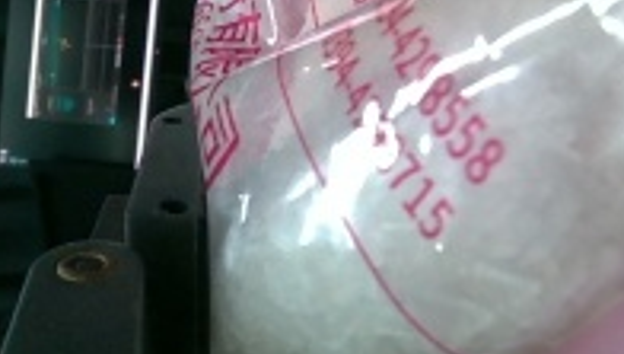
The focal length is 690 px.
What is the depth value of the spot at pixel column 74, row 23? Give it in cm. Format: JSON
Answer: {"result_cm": 167.8}
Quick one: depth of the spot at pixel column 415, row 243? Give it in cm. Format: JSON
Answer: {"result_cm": 7.7}
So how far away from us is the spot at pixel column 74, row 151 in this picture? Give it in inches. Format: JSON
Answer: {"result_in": 68.3}
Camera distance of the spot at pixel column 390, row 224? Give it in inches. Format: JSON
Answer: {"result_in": 3.1}
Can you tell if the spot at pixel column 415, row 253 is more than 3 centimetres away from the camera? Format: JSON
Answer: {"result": true}
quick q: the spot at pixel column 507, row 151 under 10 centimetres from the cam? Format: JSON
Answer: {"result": true}
